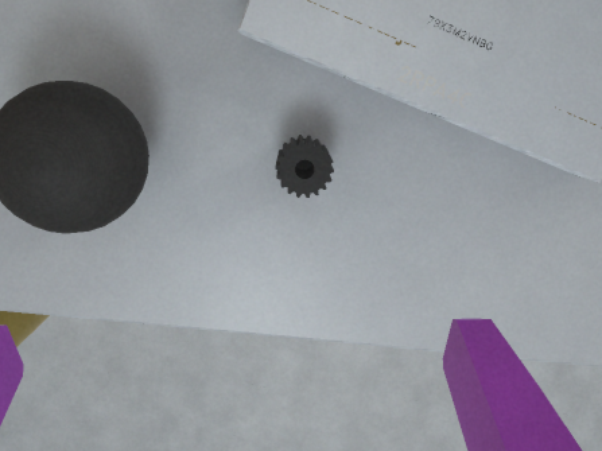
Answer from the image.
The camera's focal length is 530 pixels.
> How far away does the ball at (66, 156) sit from the point where this was shot?
17.9 cm
> How far away does the gear at (305, 175) sit from the point where this was shot?
22.5 cm
> How far away does the point at (282, 443) sit from the point where this was shot?
100.6 cm
> How far away does the point at (462, 136) sit from the point where this was shot?
23.7 cm
